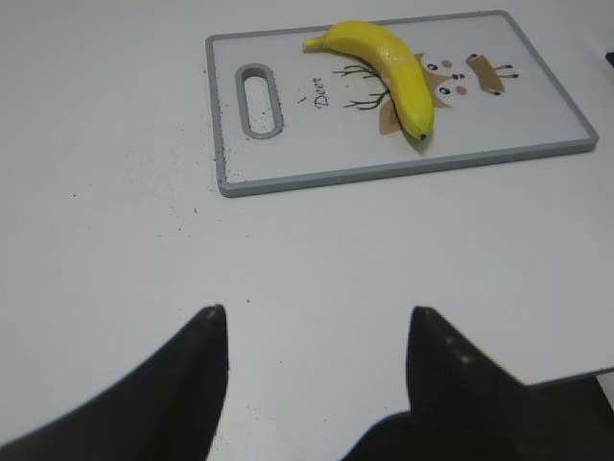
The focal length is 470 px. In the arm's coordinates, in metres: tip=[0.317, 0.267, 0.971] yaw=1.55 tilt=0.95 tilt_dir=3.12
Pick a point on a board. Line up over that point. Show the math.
Board: pixel (324, 130)
Where the gripper would land: (311, 458)
Offset right in the picture ≈ 0.010 m
Offset up in the picture ≈ 0.286 m
Picture right, in the arm's axes = (cos(yaw), sin(yaw)) = (cos(1.55), sin(1.55)) = (0.021, 1.000)
Picture up, in the arm's axes = (-sin(yaw), cos(yaw)) = (-1.000, 0.021)
Move = offset right * picture right + offset up * picture up = 0.010 * (0.021, 1.000) + 0.286 * (-1.000, 0.021) = (-0.286, 0.016) m
Target = tip + move = (0.317, 0.267) + (-0.286, 0.016) = (0.031, 0.283) m
Distance to move = sqrt((-0.286)^2 + 0.016^2) = 0.286 m
Lined up before the move (within 0.02 m)? 0.286 >= 0.02, so no
